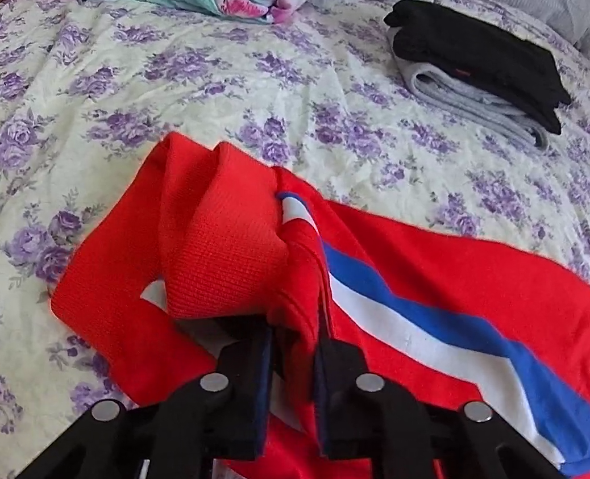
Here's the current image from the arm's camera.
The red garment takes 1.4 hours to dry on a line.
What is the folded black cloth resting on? The folded black cloth is on top of a folded grey cloth.
Need depth of the spot at pixel (294, 123) from the camera. 0.261 m
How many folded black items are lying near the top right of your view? One
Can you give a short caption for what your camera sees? A black gripper reaches over a crumpled red garment with blue and white stripes on a floral sheet.
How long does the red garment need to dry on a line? 1.4 hours
How much distance separates the camera from the bed at (11, 128)? 0.175 m
